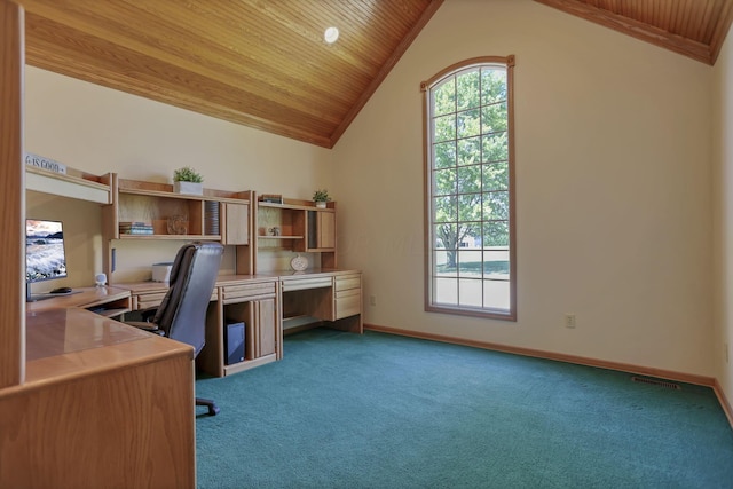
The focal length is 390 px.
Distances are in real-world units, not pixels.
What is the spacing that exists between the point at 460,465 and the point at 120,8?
3762mm

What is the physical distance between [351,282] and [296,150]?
1810 millimetres

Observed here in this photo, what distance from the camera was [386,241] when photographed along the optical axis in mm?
4801

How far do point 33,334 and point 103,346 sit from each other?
17.4 inches

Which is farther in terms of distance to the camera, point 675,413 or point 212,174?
point 212,174

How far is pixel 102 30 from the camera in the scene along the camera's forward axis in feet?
9.68

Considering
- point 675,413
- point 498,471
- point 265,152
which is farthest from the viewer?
point 265,152

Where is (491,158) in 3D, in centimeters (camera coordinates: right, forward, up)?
(131, 407, 90)

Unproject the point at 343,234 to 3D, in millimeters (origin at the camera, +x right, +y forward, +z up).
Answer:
(-315, 5230, 138)

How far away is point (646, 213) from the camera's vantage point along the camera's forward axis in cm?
321

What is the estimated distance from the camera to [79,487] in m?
0.89

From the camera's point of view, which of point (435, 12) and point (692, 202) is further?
point (435, 12)

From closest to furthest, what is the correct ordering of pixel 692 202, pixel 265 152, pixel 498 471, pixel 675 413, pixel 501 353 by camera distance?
pixel 498 471 → pixel 675 413 → pixel 692 202 → pixel 501 353 → pixel 265 152

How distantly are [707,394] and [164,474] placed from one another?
3.48 meters

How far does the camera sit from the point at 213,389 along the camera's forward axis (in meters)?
2.94

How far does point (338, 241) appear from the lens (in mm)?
5285

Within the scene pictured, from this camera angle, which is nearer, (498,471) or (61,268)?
(498,471)

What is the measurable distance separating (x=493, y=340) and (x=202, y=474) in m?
2.99

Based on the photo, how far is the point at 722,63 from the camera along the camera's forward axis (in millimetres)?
2631

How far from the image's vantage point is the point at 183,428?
1.04 m

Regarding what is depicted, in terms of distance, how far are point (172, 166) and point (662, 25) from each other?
434cm

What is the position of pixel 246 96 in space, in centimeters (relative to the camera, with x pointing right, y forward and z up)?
(-127, 414, 157)

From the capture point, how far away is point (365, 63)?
4.61 metres
